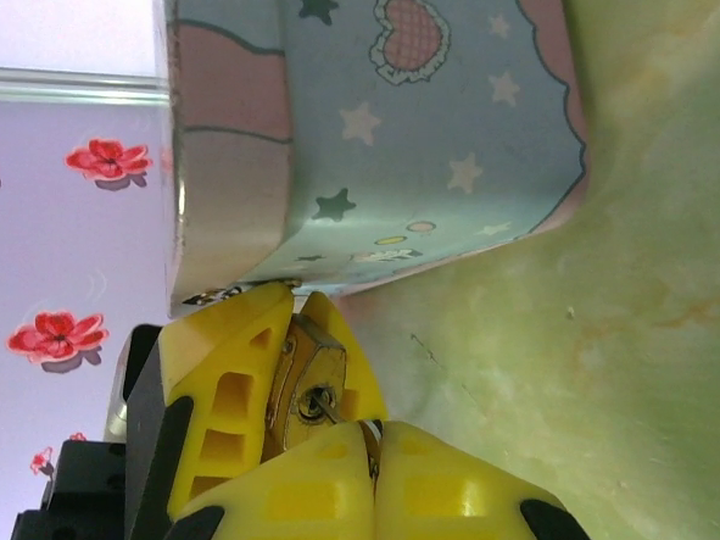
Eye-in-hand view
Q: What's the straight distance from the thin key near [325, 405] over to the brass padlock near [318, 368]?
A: ~0.4 inches
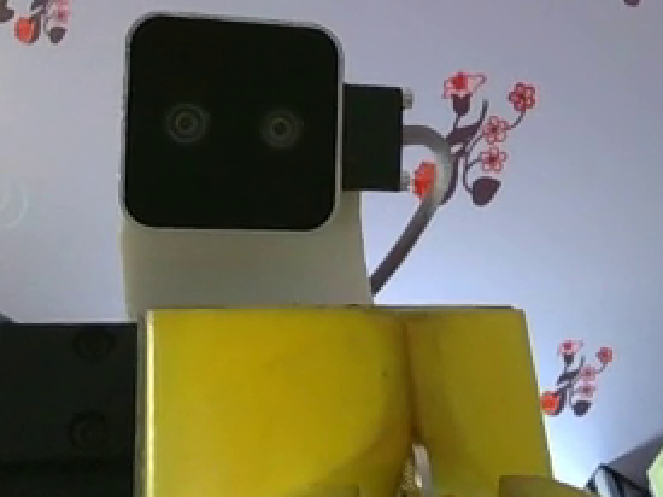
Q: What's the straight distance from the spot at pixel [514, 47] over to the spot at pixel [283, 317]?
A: ~23.6 inches
